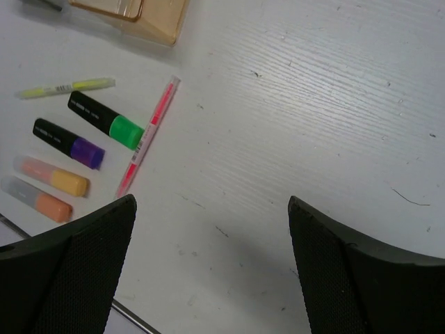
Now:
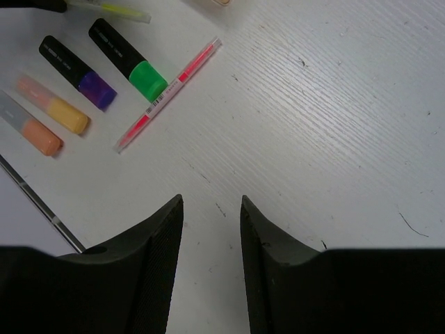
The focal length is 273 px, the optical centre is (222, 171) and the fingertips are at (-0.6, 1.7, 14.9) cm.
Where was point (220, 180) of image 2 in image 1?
[213, 204]
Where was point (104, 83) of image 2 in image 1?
[92, 144]
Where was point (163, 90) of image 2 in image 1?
[140, 136]
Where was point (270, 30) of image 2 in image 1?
[219, 54]
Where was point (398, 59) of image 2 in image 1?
[343, 43]
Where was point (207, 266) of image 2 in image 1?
[225, 289]
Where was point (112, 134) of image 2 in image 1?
[110, 188]
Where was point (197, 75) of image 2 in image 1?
[167, 114]
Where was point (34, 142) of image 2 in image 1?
[47, 213]
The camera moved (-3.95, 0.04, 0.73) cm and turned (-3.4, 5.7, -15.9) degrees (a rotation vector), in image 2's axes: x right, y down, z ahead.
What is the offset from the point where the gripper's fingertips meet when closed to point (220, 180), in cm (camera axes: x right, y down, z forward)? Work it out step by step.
Same point in image 1: (213, 204)
Lens distortion: small
Corrected for the turn = (213, 204) rotated by (3.4, -5.7, 15.9) degrees = (180, 181)
Disparity in x = 180 - 220 = -40 px
Pixels from centre = 180 - 222 = -42 px
Depth = (focal length × move right - pixels from centre × move ahead) / disparity = (273 × (-3.95) - (-42) × 0.73) / (-40) = (-1078.35 - (-30.66)) / (-40) = -1047.69 / (-40) = 26.2 cm
Right of the camera = (x - centre x) × depth / focal length = (220 - 222) × 26.2 / 273 = -0.2 cm
Down from the camera = (y - centre y) × depth / focal length = (180 - 171) × 26.2 / 273 = 0.9 cm
From the fingertips = (right, down, depth) - fingertips = (-0.2, 0.9, 26.2) - (-0.6, 1.7, 14.9) = (0.4, -0.8, 11.3) cm
Between the fingers? no
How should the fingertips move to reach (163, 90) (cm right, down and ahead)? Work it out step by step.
Same point in image 1: (140, 136)
Lens distortion: small
Corrected for the turn = (140, 136) rotated by (3.4, -5.7, 15.9) degrees = (124, 92)
Disparity in x = 124 - 163 = -39 px
Pixels from centre = 124 - 222 = -98 px
Depth = (focal length × move right - pixels from centre × move ahead) / disparity = (273 × (-3.95) - (-98) × 0.73) / (-39) = (-1078.35 - (-71.54)) / (-39) = -1006.81 / (-39) = 25.8 cm
Right of the camera = (x - centre x) × depth / focal length = (163 - 222) × 25.8 / 273 = -5.6 cm
Down from the camera = (y - centre y) × depth / focal length = (90 - 171) × 25.8 / 273 = -7.7 cm
From the fingertips = (right, down, depth) - fingertips = (-5.6, -7.7, 25.8) - (-0.6, 1.7, 14.9) = (-5.0, -9.4, 10.9) cm
Between the fingers? no
